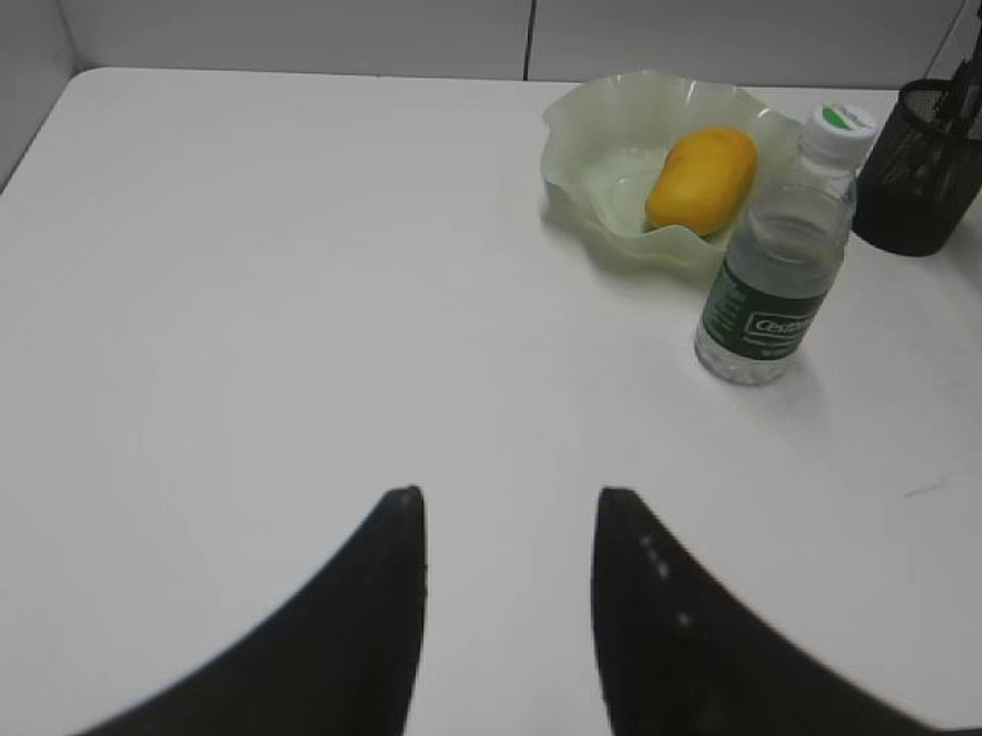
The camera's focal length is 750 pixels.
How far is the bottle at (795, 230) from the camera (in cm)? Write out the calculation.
Real size ≈ 17.0 cm
Opposite edges: (722, 377), (857, 108)
Apparent size = sqrt((857 - 722)^2 + (377 - 108)^2) = 301 px
Depth = focal length * real size / apparent size = 750 * 17.0 / 301 = 42.4 cm
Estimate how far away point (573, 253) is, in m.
0.542
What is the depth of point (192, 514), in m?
0.382
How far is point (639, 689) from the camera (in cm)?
8.9
